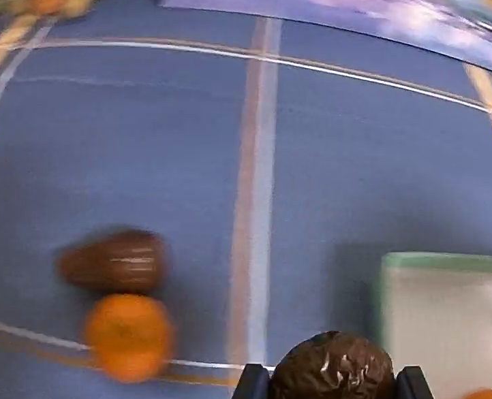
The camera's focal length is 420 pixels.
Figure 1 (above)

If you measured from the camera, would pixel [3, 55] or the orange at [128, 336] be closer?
The orange at [128, 336].
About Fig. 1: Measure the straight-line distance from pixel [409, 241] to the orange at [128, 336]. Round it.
17 centimetres.
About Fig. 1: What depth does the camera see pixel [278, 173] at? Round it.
25 centimetres.
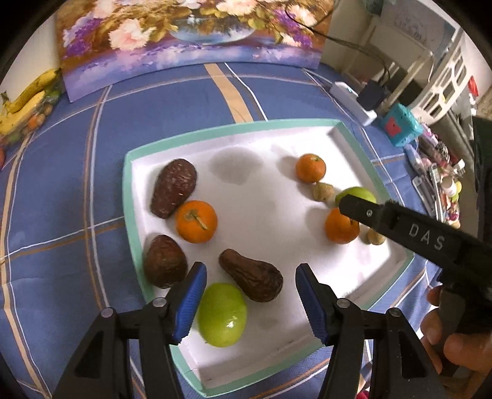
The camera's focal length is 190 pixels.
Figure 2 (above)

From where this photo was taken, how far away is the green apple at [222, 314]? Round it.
12 centimetres.
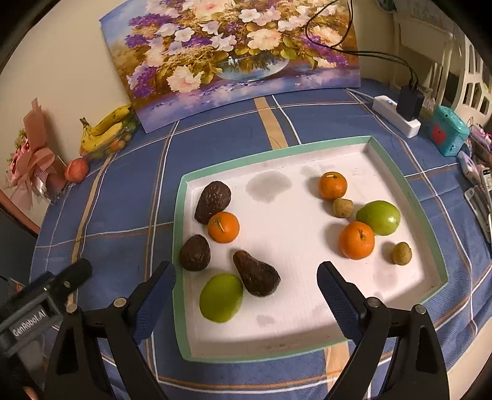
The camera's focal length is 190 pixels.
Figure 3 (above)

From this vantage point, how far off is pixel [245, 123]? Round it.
33 centimetres.
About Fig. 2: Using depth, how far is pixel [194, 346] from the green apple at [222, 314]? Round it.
6 centimetres.
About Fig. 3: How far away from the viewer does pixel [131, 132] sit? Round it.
44 centimetres.
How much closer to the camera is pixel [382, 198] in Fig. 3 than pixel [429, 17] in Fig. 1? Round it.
14 centimetres.
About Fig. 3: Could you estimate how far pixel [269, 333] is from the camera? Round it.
16 centimetres.
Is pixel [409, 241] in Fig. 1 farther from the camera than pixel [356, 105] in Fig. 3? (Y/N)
N.
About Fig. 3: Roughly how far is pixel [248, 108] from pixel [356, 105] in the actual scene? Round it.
25 centimetres.
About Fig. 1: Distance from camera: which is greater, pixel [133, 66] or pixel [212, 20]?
Pixel [212, 20].
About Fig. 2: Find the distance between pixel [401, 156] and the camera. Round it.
32 centimetres.
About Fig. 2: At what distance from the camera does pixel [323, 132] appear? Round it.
26 centimetres.
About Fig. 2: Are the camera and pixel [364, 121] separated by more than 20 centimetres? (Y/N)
Y.
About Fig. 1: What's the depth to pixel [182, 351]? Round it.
19 centimetres.
